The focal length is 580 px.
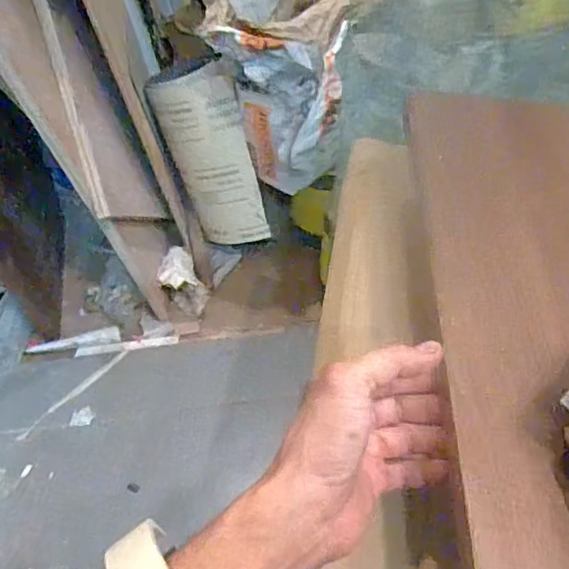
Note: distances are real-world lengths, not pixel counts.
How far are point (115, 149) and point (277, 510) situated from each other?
807mm

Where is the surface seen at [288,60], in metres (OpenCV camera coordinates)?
(0.005, -0.335, 0.865)

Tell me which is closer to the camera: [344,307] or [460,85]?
[344,307]

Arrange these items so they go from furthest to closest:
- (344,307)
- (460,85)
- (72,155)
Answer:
(460,85), (72,155), (344,307)

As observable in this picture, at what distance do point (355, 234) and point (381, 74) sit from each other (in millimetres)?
819

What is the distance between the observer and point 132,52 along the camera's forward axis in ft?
3.904

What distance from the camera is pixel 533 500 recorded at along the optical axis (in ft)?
0.960

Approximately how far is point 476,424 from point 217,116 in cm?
87.1

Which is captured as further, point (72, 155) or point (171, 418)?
point (171, 418)

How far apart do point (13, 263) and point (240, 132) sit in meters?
0.478

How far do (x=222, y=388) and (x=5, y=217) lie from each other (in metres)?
0.493

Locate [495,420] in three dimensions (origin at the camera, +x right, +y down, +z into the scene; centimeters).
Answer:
(11.6, 7.5, 31.7)

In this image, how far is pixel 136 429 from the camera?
92.2cm

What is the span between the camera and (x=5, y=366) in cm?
99.6

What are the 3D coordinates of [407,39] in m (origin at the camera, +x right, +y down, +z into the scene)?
(0.263, -0.527, 1.243)

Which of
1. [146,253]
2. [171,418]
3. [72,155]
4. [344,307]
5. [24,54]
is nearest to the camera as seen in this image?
[344,307]

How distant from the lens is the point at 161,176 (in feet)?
3.616

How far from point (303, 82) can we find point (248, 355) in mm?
456

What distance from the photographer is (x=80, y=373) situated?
993 millimetres

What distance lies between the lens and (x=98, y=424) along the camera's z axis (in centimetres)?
93.5

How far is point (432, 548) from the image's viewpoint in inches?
14.26

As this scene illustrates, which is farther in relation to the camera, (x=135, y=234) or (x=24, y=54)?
(x=135, y=234)

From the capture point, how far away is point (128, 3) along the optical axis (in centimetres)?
119.8
